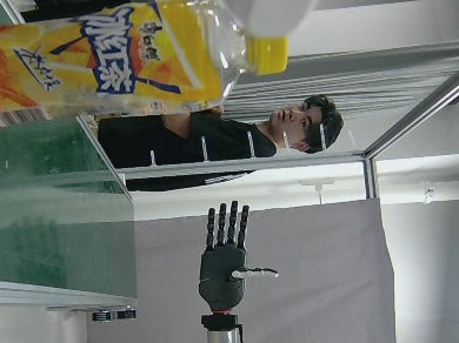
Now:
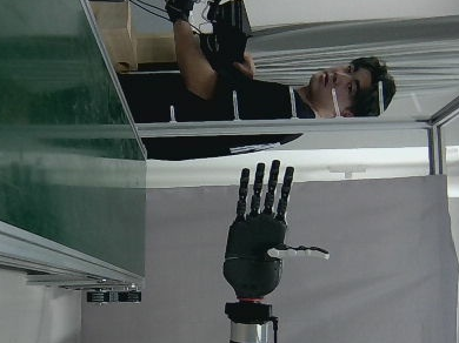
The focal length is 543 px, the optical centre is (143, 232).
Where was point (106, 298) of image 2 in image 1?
[108, 317]
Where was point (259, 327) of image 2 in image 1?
[229, 333]
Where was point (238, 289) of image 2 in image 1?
[211, 304]
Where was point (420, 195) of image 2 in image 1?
[359, 216]
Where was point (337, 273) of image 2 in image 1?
[296, 284]
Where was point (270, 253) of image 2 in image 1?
[233, 274]
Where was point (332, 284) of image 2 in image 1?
[292, 294]
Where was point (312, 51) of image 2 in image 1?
[275, 83]
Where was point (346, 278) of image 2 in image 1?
[303, 288]
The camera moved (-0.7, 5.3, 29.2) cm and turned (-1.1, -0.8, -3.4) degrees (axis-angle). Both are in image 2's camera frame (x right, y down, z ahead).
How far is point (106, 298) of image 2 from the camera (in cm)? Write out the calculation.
In image 1: (108, 317)
Lens distortion: small
Without the rotation = (108, 317) rotated by (1.1, 0.8, 3.4) degrees = (111, 304)
Disparity in y = 304 - 298 = 6 px, too small to triangulate
Estimated depth ≈ 112.5 cm
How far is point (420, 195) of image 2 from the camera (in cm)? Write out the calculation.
In image 1: (359, 216)
Lens distortion: small
Without the rotation = (359, 216) rotated by (1.1, 0.8, 3.4) degrees = (369, 219)
Disparity in x = 369 - 420 = -51 px
Pixels from centre = 369 - 143 = 226 px
Depth = (focal length · move right - pixels from centre · move ahead) / disparity = (543 · (-0.7) - 226 · 29.2) / (-51) = (-380.1 - 6599.2) / (-51) = -6979.3 / (-51) = 136.8 cm
